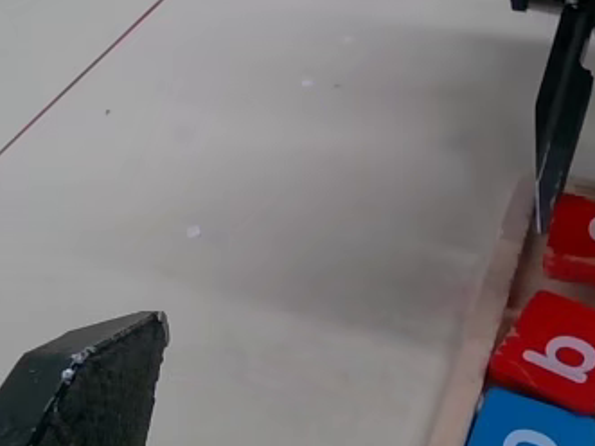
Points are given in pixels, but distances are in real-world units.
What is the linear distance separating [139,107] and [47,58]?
6.3 cm

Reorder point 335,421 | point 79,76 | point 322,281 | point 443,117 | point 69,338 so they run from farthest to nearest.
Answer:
point 79,76
point 443,117
point 322,281
point 335,421
point 69,338

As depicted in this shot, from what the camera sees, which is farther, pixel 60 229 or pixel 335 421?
pixel 60 229

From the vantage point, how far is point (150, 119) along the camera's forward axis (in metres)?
0.293

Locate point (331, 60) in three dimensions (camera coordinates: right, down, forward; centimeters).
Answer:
(1.5, -6.9, 30.8)

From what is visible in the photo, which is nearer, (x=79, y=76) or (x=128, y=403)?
(x=128, y=403)

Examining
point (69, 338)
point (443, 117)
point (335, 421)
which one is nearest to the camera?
point (69, 338)

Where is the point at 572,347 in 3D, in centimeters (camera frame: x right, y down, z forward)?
(7.6, 3.5, 18.9)

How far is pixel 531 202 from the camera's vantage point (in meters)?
0.235

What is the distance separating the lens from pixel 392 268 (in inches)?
8.83

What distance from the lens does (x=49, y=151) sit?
11.27 inches

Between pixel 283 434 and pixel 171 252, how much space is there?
79 millimetres

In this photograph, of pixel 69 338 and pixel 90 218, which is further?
pixel 90 218

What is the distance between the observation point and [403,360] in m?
0.200

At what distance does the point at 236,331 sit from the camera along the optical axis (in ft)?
0.703

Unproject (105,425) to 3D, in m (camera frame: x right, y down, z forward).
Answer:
(-0.022, 0.023, 0.080)

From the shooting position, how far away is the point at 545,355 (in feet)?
0.619

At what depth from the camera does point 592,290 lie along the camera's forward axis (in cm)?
20.8

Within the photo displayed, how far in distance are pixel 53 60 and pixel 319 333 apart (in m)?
0.199

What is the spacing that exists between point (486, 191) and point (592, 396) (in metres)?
0.088

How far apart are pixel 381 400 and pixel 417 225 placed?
0.067 metres

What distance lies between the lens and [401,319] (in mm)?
210

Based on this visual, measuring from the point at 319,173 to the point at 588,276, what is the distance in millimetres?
101
